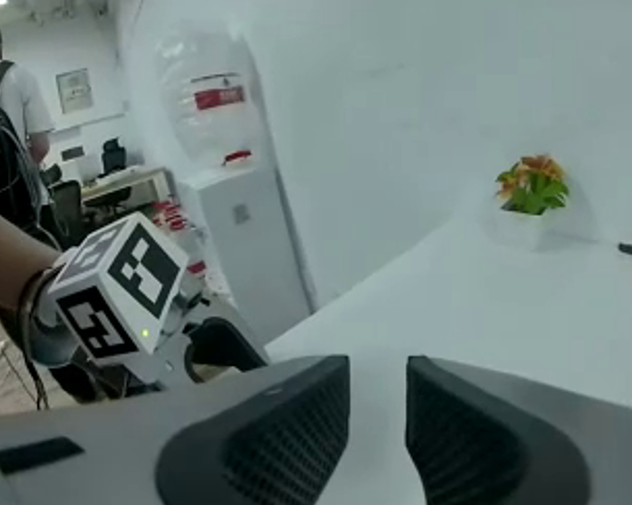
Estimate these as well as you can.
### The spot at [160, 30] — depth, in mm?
1858

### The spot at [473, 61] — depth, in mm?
417

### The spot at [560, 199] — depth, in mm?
358

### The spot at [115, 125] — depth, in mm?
4709

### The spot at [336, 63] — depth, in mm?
682

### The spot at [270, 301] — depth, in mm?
1296

